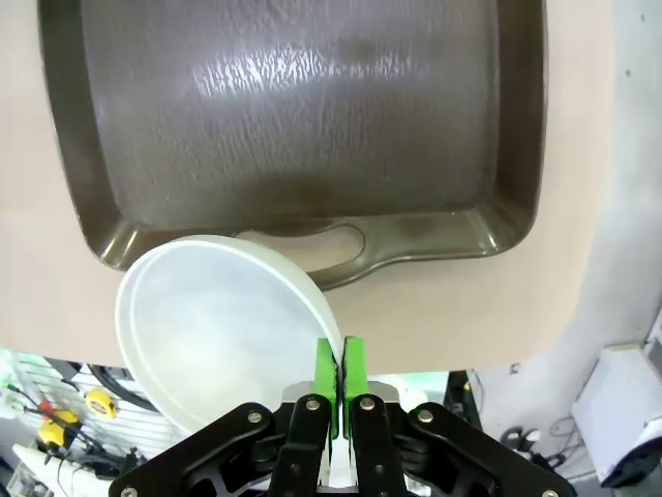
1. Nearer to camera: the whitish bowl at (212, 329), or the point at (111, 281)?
whitish bowl at (212, 329)
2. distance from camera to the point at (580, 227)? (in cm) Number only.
22.8
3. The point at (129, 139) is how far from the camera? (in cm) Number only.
20.8
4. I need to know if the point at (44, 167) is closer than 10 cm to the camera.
no
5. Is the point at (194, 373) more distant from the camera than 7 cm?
yes
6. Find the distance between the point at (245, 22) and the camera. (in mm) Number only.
173
